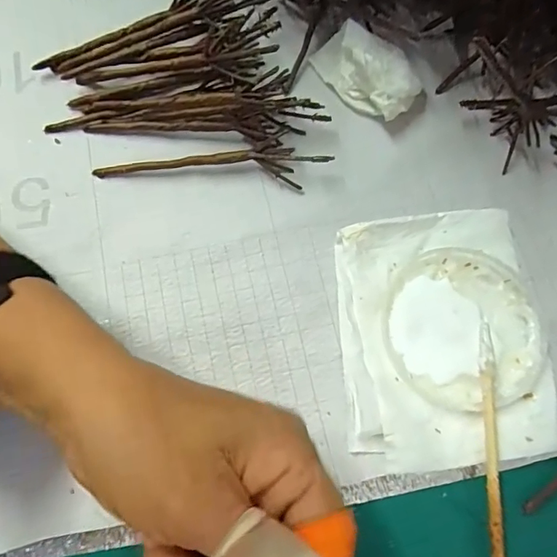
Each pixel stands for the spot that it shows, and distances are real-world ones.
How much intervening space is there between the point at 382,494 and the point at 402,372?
0.063m

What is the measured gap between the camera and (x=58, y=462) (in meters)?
0.241

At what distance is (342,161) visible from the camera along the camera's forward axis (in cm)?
30.2

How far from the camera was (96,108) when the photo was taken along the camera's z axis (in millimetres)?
305

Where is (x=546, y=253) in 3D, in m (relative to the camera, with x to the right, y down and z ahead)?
(0.157, -0.015, 0.286)

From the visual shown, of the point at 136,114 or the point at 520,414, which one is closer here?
the point at 520,414

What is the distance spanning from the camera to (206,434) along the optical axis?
0.160 metres

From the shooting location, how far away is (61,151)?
0.991ft

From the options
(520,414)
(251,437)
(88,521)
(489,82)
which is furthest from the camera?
(489,82)

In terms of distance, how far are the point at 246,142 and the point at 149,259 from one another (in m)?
0.096

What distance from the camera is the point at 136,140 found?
0.304m

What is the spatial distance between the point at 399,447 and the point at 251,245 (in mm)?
135

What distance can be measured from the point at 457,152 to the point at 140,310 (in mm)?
212

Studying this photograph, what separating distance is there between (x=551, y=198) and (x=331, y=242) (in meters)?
0.140

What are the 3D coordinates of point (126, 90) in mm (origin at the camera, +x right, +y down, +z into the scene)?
(-95, -117, 304)

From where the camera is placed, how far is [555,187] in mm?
303

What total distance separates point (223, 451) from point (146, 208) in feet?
0.578

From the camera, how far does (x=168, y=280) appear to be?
10.97 inches

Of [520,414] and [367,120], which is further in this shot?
[367,120]

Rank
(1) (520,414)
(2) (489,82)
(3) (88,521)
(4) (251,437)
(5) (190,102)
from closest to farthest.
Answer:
(4) (251,437), (3) (88,521), (1) (520,414), (5) (190,102), (2) (489,82)

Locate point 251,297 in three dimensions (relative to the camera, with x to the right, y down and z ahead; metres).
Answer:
(-0.015, 0.011, 0.275)

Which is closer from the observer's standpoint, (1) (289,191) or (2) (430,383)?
(2) (430,383)

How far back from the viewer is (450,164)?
0.295 m
